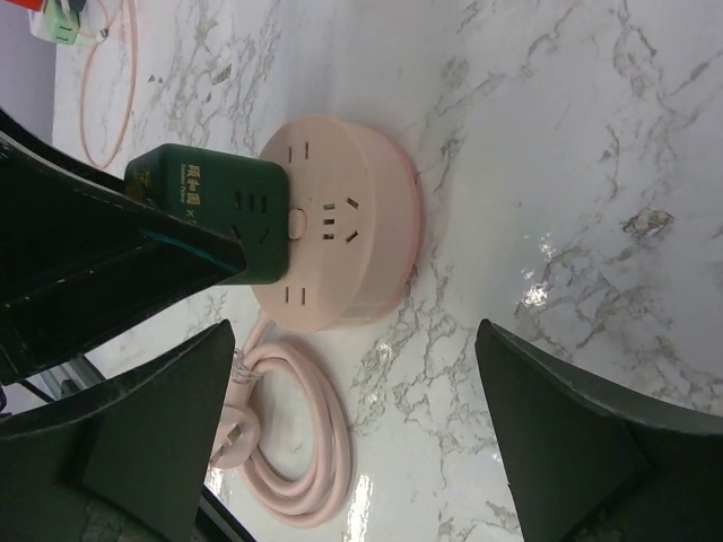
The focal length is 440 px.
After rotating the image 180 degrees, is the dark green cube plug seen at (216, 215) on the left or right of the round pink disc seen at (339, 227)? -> Right.
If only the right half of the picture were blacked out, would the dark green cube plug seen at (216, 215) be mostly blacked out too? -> No.
